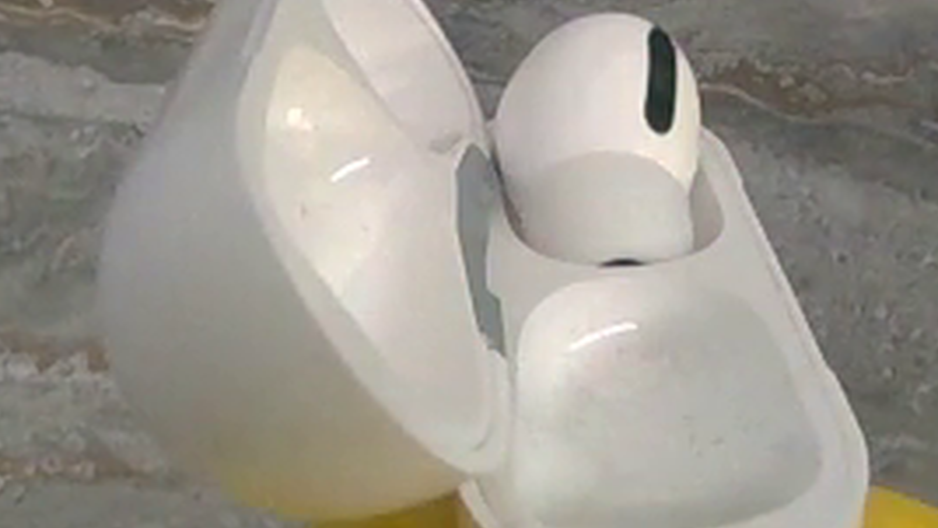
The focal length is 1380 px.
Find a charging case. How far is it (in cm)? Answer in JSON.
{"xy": [337, 323], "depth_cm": 5.8}
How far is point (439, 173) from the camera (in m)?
0.082
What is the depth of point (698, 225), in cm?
9.4
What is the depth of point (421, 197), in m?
0.077
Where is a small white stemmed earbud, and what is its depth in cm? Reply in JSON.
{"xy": [600, 110], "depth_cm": 9.2}
